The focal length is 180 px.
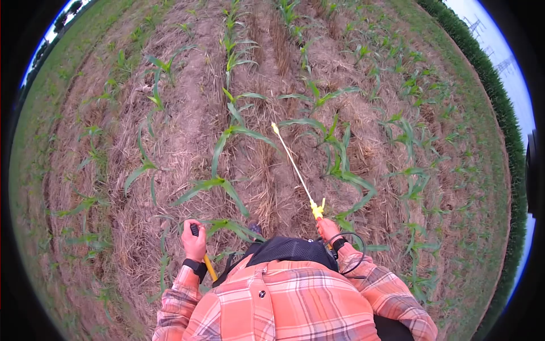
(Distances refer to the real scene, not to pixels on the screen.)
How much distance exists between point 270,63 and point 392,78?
182.3 cm

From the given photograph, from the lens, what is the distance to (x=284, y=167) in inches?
52.11

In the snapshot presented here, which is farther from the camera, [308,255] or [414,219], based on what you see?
[414,219]

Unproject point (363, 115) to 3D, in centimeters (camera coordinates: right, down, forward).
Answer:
(86.0, -56.0, 143.9)

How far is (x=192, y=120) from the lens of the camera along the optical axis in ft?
3.928

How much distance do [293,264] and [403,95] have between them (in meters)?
2.383

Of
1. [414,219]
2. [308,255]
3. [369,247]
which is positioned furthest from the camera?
[414,219]

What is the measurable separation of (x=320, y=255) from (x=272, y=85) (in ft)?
4.869

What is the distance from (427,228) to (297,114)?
6.435ft

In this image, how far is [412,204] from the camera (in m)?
1.363

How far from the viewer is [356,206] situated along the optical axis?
39.52 inches

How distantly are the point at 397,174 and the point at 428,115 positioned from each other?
1.274 m

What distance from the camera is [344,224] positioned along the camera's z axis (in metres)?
0.987

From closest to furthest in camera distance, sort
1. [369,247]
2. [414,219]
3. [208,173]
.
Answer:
[369,247], [208,173], [414,219]

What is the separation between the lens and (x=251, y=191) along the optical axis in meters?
1.255

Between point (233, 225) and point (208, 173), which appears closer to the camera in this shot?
point (233, 225)

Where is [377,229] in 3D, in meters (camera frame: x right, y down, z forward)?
(0.879, 0.464, 1.238)

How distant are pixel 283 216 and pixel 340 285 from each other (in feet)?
3.318

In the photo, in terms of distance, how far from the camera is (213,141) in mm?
1237

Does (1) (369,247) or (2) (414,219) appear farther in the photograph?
(2) (414,219)

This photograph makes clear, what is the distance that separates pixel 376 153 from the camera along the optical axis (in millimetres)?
1225

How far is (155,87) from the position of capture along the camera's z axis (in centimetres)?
86.7

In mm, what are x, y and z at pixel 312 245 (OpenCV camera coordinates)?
(90, 165, 374)
